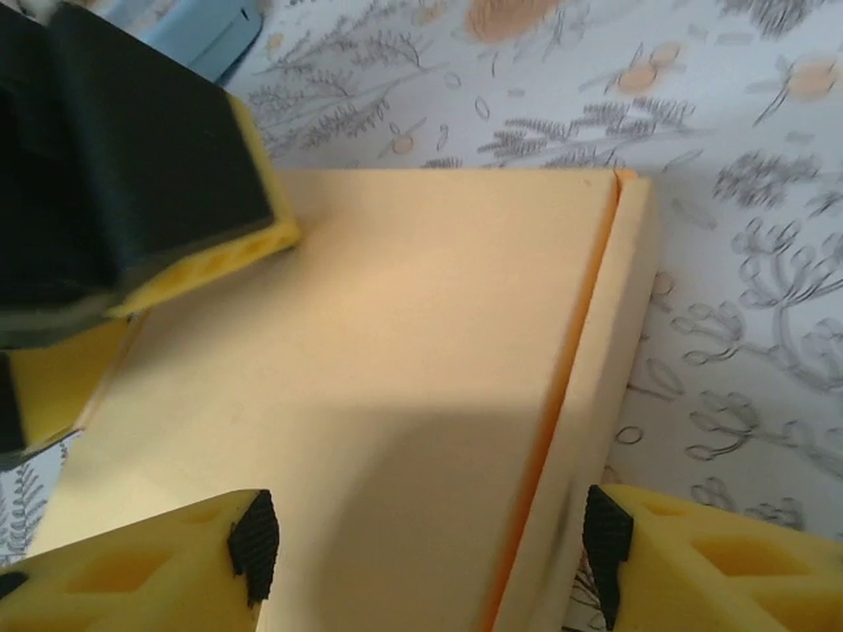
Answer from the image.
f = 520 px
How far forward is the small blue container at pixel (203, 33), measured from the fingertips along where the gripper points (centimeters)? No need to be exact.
25 centimeters
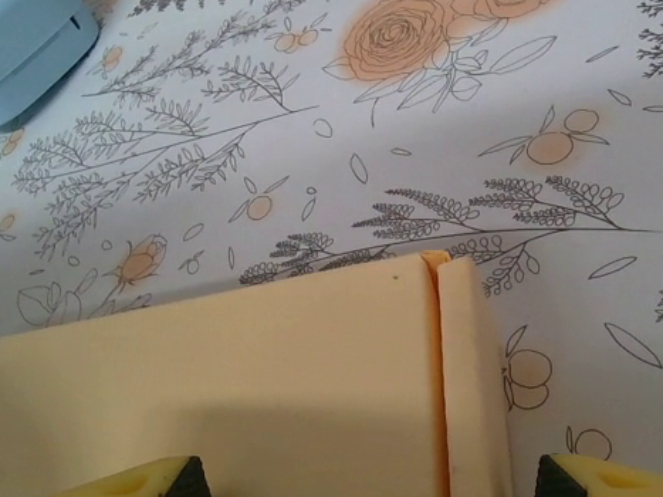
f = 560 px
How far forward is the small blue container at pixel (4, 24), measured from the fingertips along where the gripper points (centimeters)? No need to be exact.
19 centimeters
